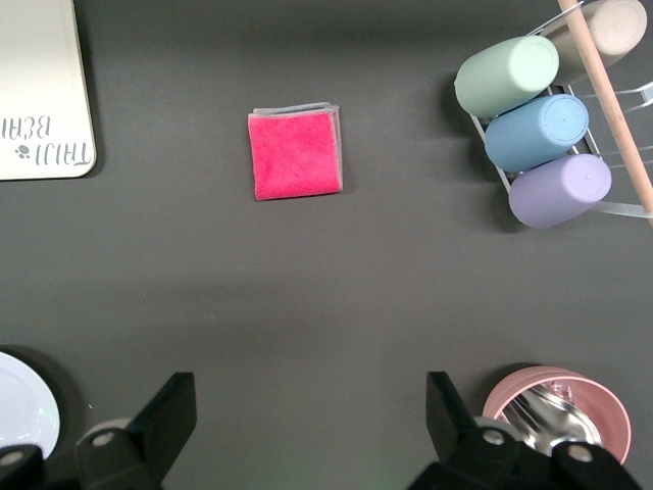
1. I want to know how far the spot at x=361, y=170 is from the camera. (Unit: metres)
0.55 metres
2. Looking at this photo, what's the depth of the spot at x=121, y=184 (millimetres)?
565 millimetres
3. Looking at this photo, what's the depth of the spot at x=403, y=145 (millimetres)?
547 millimetres
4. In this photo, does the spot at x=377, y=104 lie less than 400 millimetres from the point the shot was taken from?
no
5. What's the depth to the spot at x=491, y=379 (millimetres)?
609 millimetres
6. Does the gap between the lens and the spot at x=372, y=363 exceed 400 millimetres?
yes
